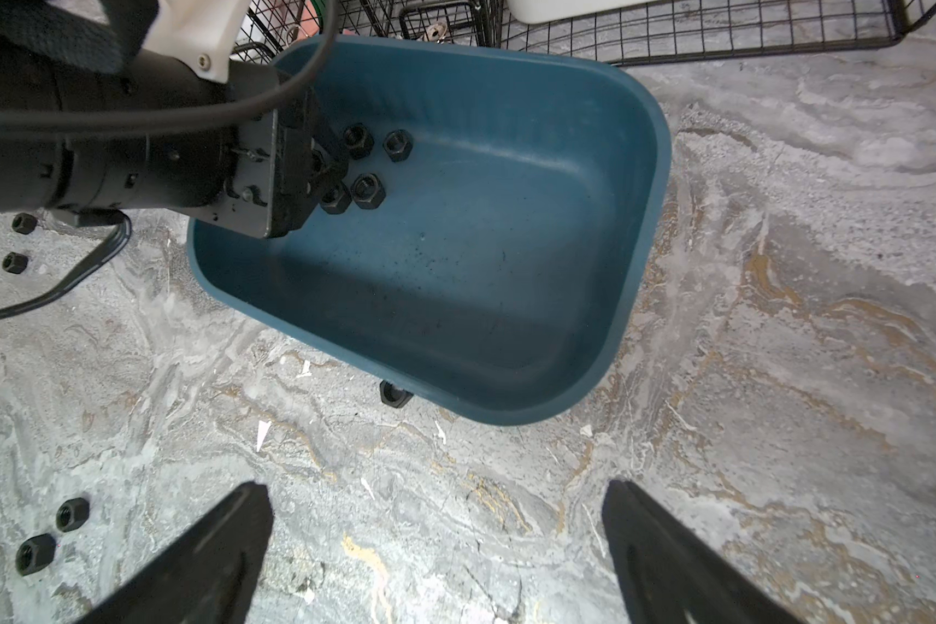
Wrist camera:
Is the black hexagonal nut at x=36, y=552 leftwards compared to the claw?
yes
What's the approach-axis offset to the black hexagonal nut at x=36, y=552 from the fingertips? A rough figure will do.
94 mm
